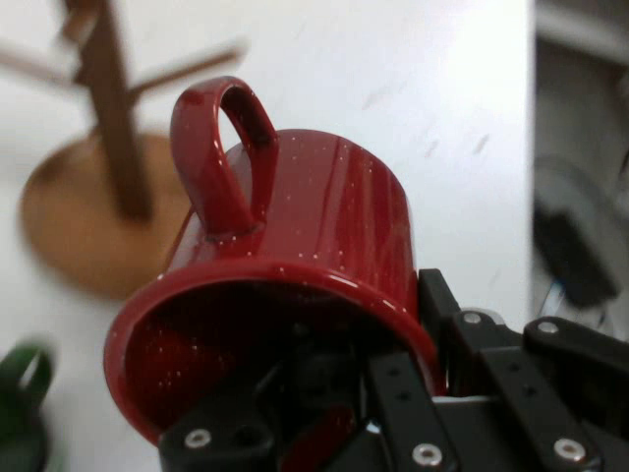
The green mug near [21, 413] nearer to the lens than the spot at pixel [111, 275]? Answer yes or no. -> Yes.
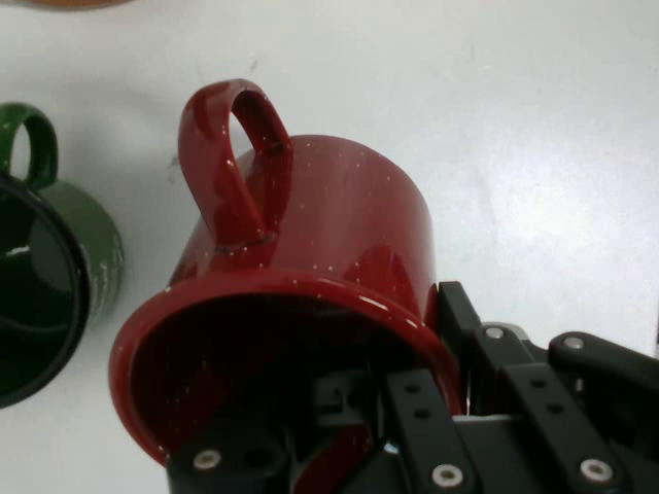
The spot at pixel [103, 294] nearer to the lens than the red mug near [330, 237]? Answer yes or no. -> No.
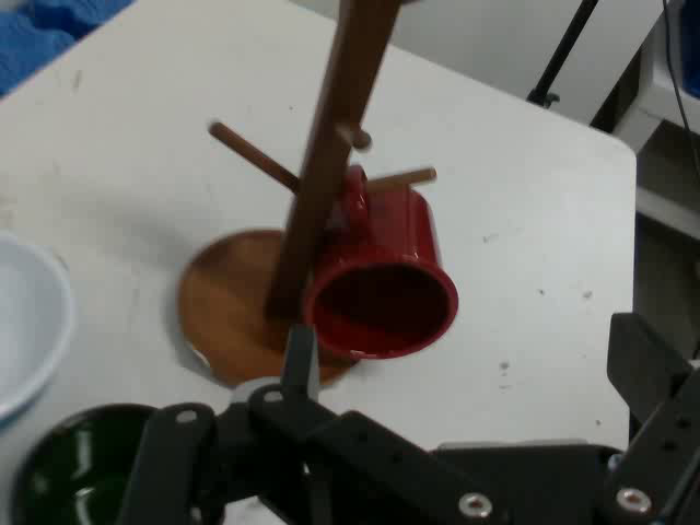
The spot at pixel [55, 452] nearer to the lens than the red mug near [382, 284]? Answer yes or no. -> Yes.
